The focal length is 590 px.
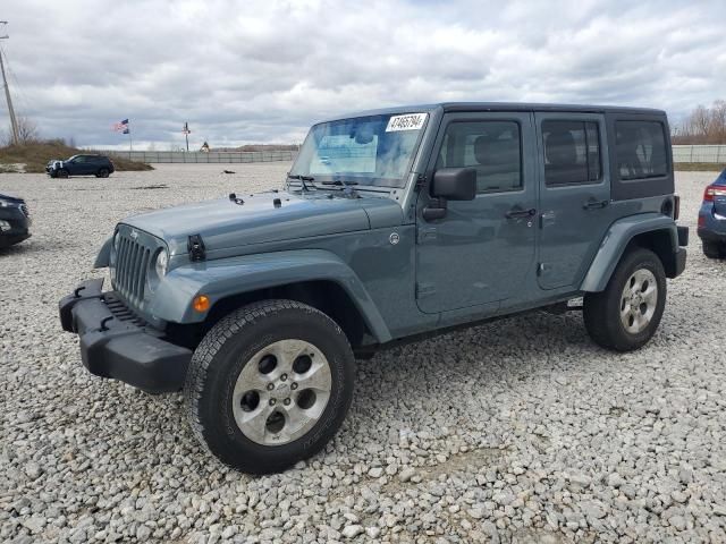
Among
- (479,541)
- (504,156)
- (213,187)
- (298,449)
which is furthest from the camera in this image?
(213,187)

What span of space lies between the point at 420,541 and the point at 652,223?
11.1 ft

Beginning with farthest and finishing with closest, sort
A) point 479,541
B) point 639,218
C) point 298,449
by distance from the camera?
1. point 639,218
2. point 298,449
3. point 479,541

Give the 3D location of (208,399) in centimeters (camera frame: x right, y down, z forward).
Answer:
(-75, 62, 287)

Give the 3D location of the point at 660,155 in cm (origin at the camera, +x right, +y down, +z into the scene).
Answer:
(252, -98, 499)

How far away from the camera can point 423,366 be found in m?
4.61

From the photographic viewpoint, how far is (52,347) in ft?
16.4

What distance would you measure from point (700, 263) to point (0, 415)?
342 inches

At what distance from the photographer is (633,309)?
15.8 ft

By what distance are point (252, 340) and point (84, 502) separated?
1148 mm

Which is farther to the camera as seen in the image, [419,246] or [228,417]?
[419,246]

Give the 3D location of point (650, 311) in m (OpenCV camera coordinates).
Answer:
(2.40, 0.33, 4.93)

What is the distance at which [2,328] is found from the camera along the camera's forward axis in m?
5.53

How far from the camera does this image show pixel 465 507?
2873mm

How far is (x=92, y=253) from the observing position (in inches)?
374

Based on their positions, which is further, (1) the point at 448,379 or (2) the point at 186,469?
(1) the point at 448,379

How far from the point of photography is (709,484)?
118 inches

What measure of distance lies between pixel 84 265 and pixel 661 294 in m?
7.43

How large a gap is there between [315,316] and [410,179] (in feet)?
3.45

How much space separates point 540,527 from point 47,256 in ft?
28.8

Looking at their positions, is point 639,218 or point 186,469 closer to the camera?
point 186,469

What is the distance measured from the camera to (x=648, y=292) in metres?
4.87

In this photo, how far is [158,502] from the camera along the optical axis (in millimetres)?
2910
